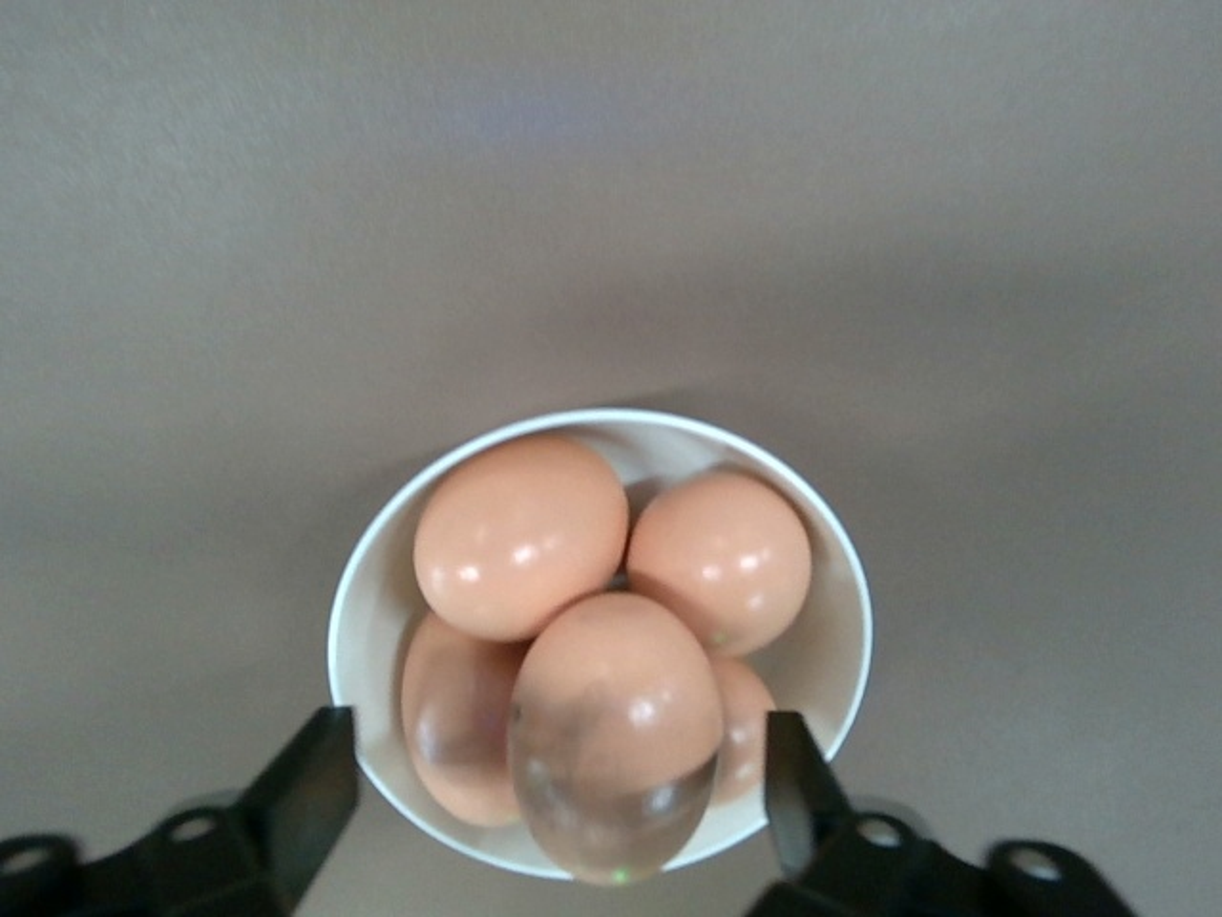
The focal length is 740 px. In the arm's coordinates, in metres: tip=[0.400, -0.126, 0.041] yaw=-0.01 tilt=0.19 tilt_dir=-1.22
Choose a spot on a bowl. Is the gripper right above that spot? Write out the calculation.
Bowl: at (816, 667)
Going straight down, the gripper lands at: (566, 730)
Gap right in the image ≈ 0.061 m
Gap up in the image ≈ 0.003 m
Image right, in the arm's axes = (cos(yaw), sin(yaw)) = (cos(-0.01), sin(-0.01)) = (1.000, -0.010)
Image up, in the arm's axes = (-sin(yaw), cos(yaw)) = (0.010, 1.000)
Move = gap right · image right + gap up · image up = 0.061 · (1.000, -0.010) + 0.003 · (0.010, 1.000) = (0.061, 0.002) m
New position = tip + move = (0.400, -0.126) + (0.061, 0.002) = (0.461, -0.124) m
Length of the move = √(0.061² + 0.002²) = 0.061 m
Lined up (within 0.02 m)? 0.061 ≥ 0.02, so no
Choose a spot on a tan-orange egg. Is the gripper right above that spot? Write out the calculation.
Tan-orange egg: at (718, 549)
Going straight down, the gripper lands at: (566, 730)
Gap right in the image ≈ 0.034 m
Gap up in the image ≈ 0.040 m
Image right, in the arm's axes = (cos(yaw), sin(yaw)) = (cos(-0.01), sin(-0.01)) = (1.000, -0.010)
Image up, in the arm's axes = (-sin(yaw), cos(yaw)) = (0.010, 1.000)
Move = gap right · image right + gap up · image up = 0.034 · (1.000, -0.010) + 0.040 · (0.010, 1.000) = (0.034, 0.040) m
New position = tip + move = (0.400, -0.126) + (0.034, 0.040) = (0.434, -0.086) m
Length of the move = √(0.034² + 0.040²) = 0.052 m
Lined up (within 0.02 m)? 0.052 ≥ 0.02, so no
